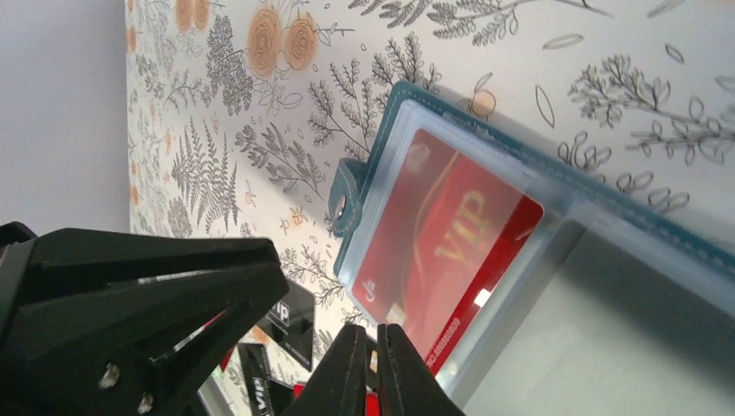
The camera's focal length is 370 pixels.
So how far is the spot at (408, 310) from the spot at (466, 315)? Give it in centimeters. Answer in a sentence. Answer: Taking depth into account, the spot at (408, 310) and the spot at (466, 315) are 2.8 cm apart.
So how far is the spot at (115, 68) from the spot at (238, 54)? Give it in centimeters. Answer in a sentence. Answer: Taking depth into account, the spot at (115, 68) and the spot at (238, 54) are 35.9 cm apart.
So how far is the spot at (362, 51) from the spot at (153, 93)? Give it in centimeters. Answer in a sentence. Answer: Taking depth into account, the spot at (362, 51) and the spot at (153, 93) are 33.6 cm apart.
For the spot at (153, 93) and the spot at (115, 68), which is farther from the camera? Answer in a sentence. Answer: When the spot at (153, 93) and the spot at (115, 68) are compared by camera distance, the farther is the spot at (115, 68).
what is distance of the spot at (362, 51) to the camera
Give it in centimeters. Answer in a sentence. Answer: The distance between the lens and the spot at (362, 51) is 17.0 cm.
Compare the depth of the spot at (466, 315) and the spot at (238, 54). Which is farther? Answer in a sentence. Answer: Between the spot at (238, 54) and the spot at (466, 315), the one that lies farther from the camera is the spot at (238, 54).
